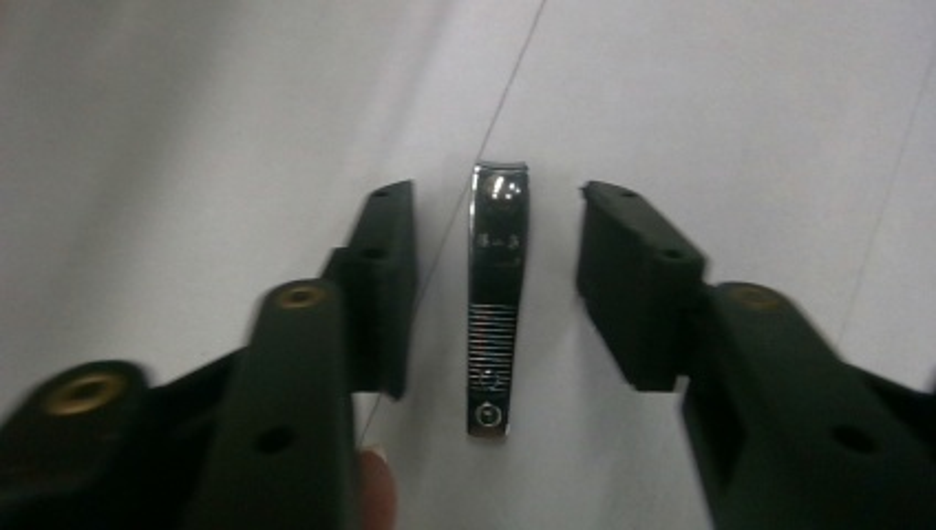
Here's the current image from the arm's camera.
Q1. Before I do anything, I need to know how wide the chrome nail clipper located at (497, 299) is.
A1. 11 millimetres

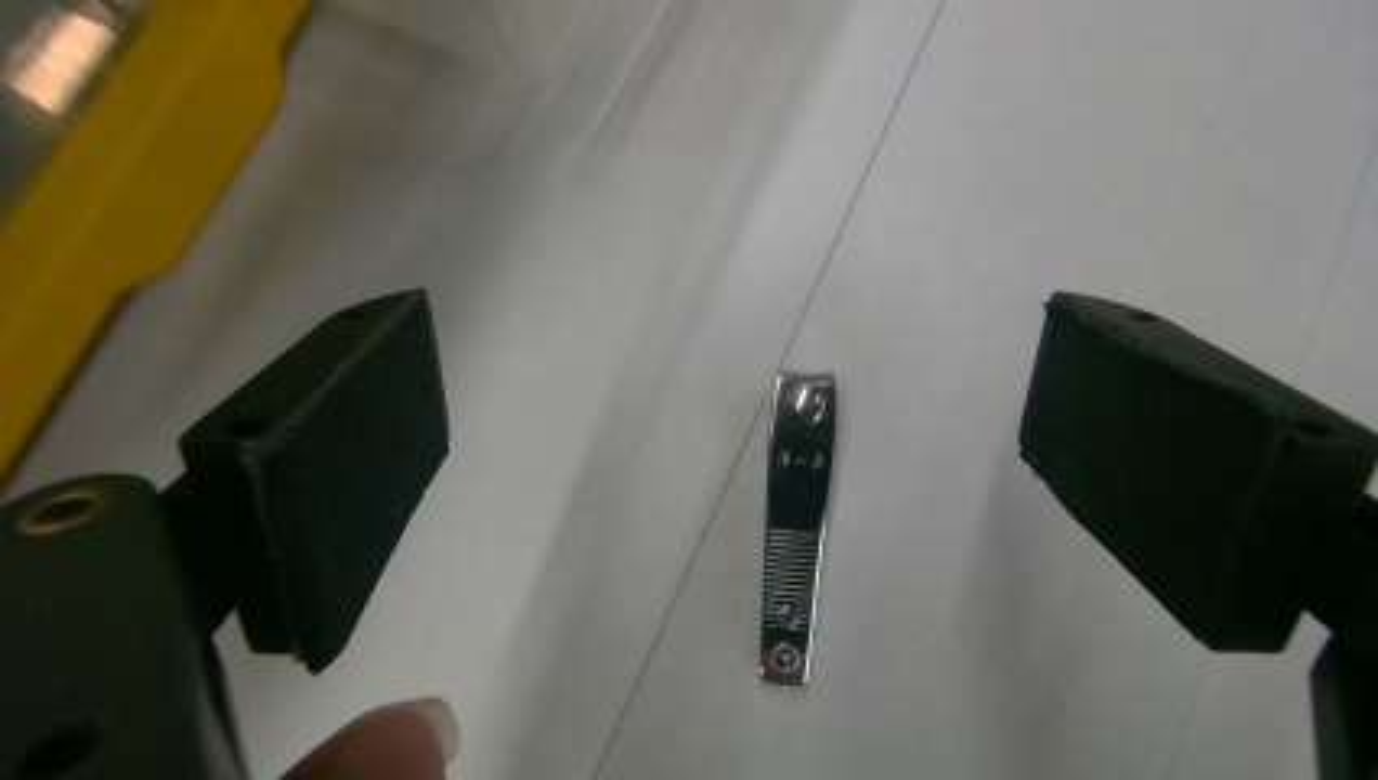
Q2. Before I do anything, I need to know how wide the nail clipper located at (797, 531) is.
A2. 10 millimetres

